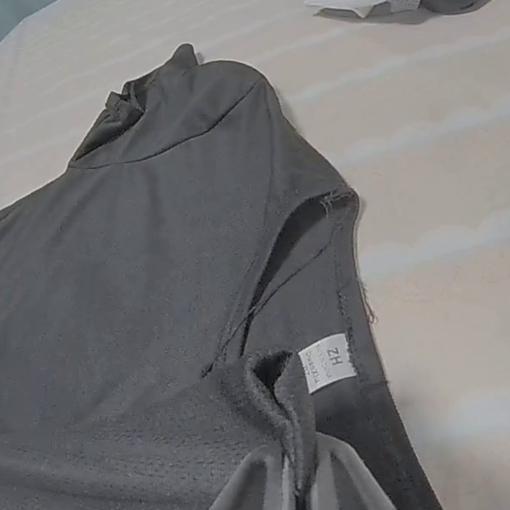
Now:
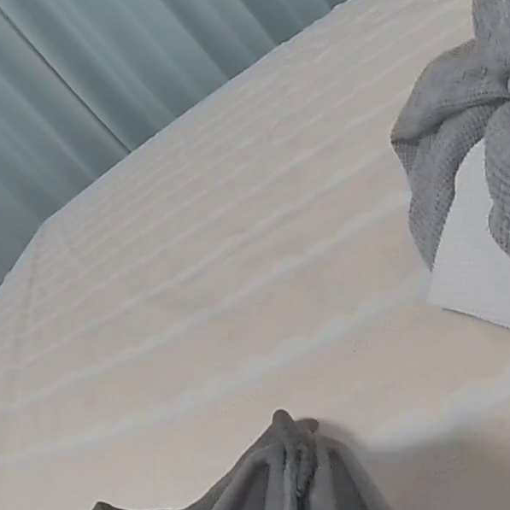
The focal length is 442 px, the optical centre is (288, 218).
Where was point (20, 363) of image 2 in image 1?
[15, 89]
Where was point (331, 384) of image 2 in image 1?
[247, 43]
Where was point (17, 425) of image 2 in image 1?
[17, 114]
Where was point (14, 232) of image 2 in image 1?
out of view
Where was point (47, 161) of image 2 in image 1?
out of view
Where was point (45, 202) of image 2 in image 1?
[24, 6]
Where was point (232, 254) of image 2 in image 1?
[202, 7]
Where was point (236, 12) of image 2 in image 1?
out of view
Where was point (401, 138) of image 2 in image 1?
out of view
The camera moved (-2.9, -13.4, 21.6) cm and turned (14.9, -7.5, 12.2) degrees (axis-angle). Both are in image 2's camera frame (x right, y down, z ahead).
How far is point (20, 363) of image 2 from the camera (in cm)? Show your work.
In image 1: (15, 89)
Lens distortion: too large to triangulate
Estimated depth: about 51.3 cm
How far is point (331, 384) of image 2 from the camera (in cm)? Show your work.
In image 1: (247, 43)
Lens distortion: too large to triangulate
Estimated depth: about 21.3 cm
